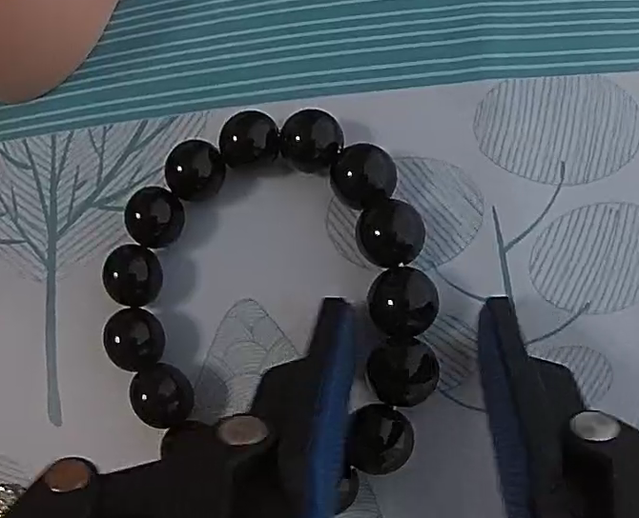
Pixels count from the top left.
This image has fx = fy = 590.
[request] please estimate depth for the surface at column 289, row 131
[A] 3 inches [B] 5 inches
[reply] [B] 5 inches
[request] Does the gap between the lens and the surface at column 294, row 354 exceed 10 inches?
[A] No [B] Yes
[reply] [A] No
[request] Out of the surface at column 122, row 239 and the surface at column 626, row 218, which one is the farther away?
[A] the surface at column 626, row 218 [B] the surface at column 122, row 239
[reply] [B] the surface at column 122, row 239
